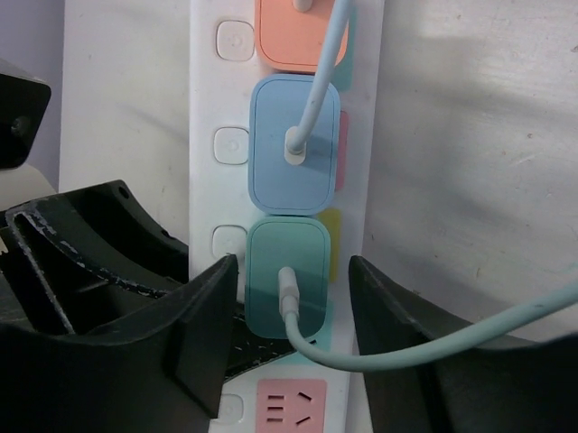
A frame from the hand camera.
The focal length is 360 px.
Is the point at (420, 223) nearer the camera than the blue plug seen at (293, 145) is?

no

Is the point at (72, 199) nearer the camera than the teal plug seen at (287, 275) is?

no

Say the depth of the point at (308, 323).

~14.3cm

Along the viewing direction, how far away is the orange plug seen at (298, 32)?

~13.2cm

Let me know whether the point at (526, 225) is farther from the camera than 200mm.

no

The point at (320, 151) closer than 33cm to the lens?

yes

